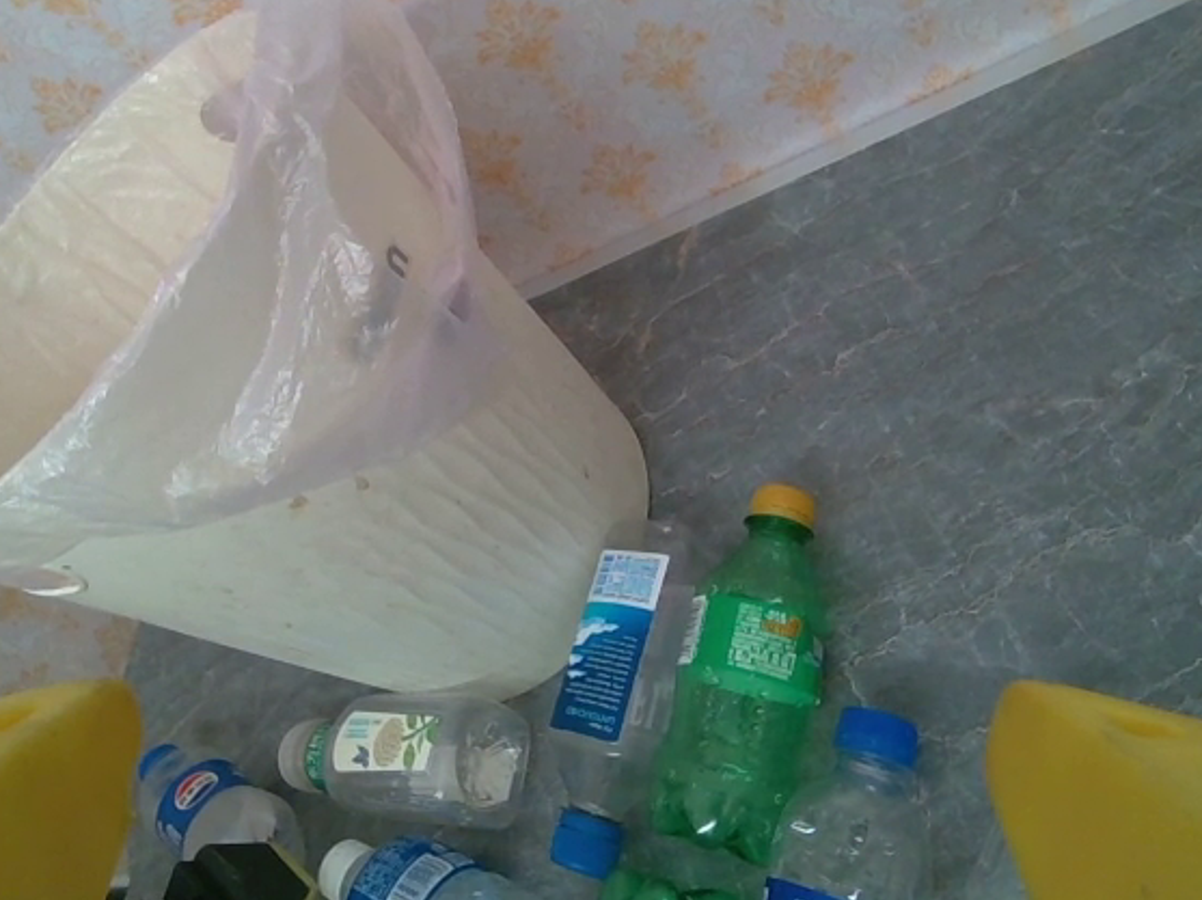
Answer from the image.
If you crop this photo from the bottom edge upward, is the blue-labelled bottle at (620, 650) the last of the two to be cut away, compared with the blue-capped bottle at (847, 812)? Yes
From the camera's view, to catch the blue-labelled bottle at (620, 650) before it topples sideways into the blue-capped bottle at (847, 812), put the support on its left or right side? Right
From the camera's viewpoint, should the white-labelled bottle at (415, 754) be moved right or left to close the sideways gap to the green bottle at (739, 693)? Right
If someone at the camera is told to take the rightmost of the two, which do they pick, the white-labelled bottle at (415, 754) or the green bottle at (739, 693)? The green bottle
